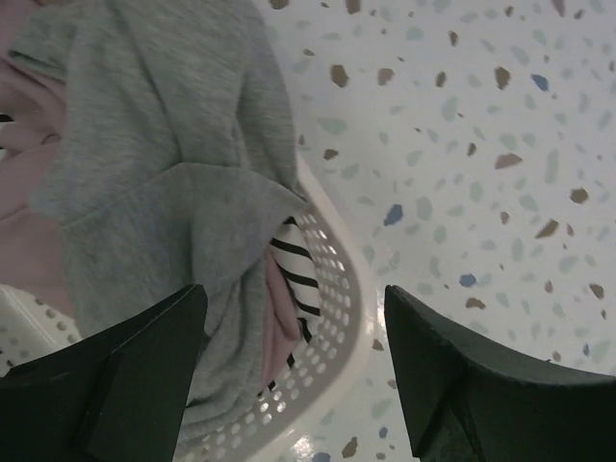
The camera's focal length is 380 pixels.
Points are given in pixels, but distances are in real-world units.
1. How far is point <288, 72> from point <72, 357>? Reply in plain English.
I get 0.273 m.
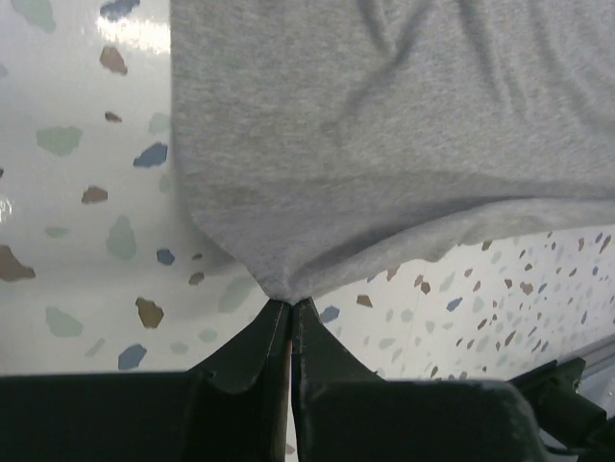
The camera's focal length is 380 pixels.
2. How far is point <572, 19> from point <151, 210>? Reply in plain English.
I get 0.330 m.
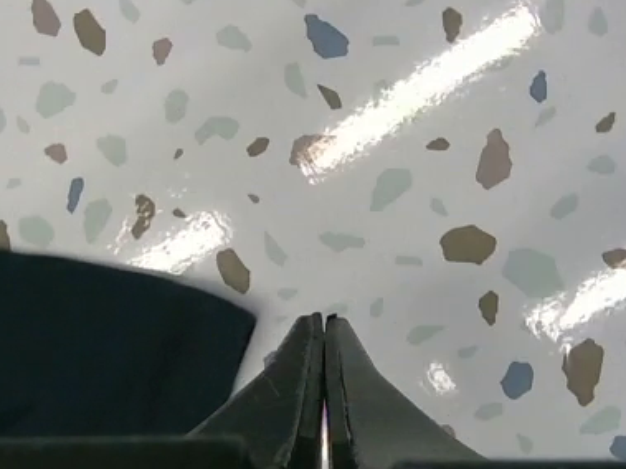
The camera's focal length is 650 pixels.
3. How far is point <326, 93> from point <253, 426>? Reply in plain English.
I get 0.197 m.
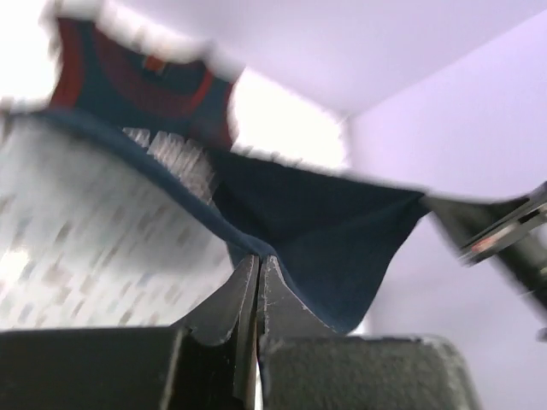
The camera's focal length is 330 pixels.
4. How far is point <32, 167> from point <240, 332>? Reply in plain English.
I get 0.511 m.
